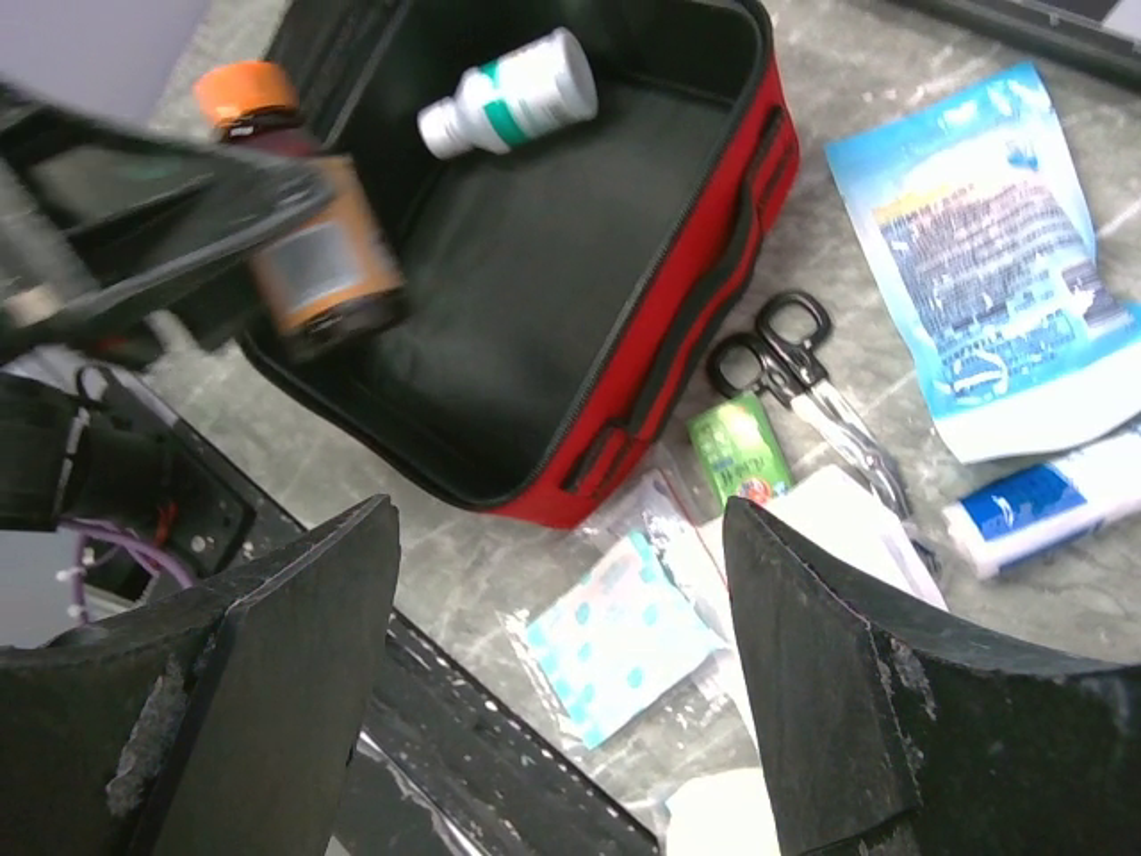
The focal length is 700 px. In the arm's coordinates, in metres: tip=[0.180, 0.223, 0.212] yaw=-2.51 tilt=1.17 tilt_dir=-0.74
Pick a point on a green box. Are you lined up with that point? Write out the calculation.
Green box: pixel (735, 441)
Going straight down, the gripper lands at: (764, 559)
Gap right in the image ≈ -0.006 m
Gap up in the image ≈ 0.053 m
Image right, in the arm's axes = (cos(yaw), sin(yaw)) = (cos(-2.51), sin(-2.51)) = (-0.807, -0.590)
Image up, in the arm's axes = (-sin(yaw), cos(yaw)) = (0.590, -0.807)
Move = gap right × image right + gap up × image up = -0.006 × (-0.807, -0.590) + 0.053 × (0.590, -0.807) = (0.036, -0.039) m
Goal = tip + move = (0.180, 0.223) + (0.036, -0.039) = (0.216, 0.184) m
Distance to move = √(0.036² + (-0.039)²) = 0.053 m
Lined up (within 0.02 m)? 0.053 ≥ 0.02, so no
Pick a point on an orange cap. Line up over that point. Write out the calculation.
Orange cap: pixel (246, 88)
Going straight down, the gripper lands at: (764, 559)
Gap right in the image ≈ -0.132 m
Gap up in the image ≈ 0.160 m
Image right, in the arm's axes = (cos(yaw), sin(yaw)) = (cos(-2.51), sin(-2.51)) = (-0.807, -0.590)
Image up, in the arm's axes = (-sin(yaw), cos(yaw)) = (0.590, -0.807)
Move = gap right × image right + gap up × image up = -0.132 × (-0.807, -0.590) + 0.160 × (0.590, -0.807) = (0.201, -0.051) m
Goal = tip + move = (0.180, 0.223) + (0.201, -0.051) = (0.381, 0.172) m
Distance to move = √(0.201² + (-0.051)²) = 0.207 m
Lined up already (within 0.02 m)? 0.207 ≥ 0.02, so no
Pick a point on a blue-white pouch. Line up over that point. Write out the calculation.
Blue-white pouch: pixel (965, 200)
Going straight down, the gripper lands at: (764, 559)
Gap right in the image ≈ 0.102 m
Gap up in the image ≈ 0.158 m
Image right, in the arm's axes = (cos(yaw), sin(yaw)) = (cos(-2.51), sin(-2.51)) = (-0.807, -0.590)
Image up, in the arm's axes = (-sin(yaw), cos(yaw)) = (0.590, -0.807)
Move = gap right × image right + gap up × image up = 0.102 × (-0.807, -0.590) + 0.158 × (0.590, -0.807) = (0.011, -0.188) m
Goal = tip + move = (0.180, 0.223) + (0.011, -0.188) = (0.191, 0.035) m
Distance to move = √(0.011² + (-0.188)²) = 0.188 m
Lined up already (within 0.02 m)? 0.188 ≥ 0.02, so no
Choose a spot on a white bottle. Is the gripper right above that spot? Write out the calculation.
White bottle: pixel (537, 90)
Going straight down, the gripper lands at: (764, 559)
Gap right in the image ≈ -0.094 m
Gap up in the image ≈ 0.250 m
Image right, in the arm's axes = (cos(yaw), sin(yaw)) = (cos(-2.51), sin(-2.51)) = (-0.807, -0.590)
Image up, in the arm's axes = (-sin(yaw), cos(yaw)) = (0.590, -0.807)
Move = gap right × image right + gap up × image up = -0.094 × (-0.807, -0.590) + 0.250 × (0.590, -0.807) = (0.223, -0.146) m
Goal = tip + move = (0.180, 0.223) + (0.223, -0.146) = (0.403, 0.077) m
Distance to move = √(0.223² + (-0.146)²) = 0.267 m
Lined up (within 0.02 m)? 0.267 ≥ 0.02, so no
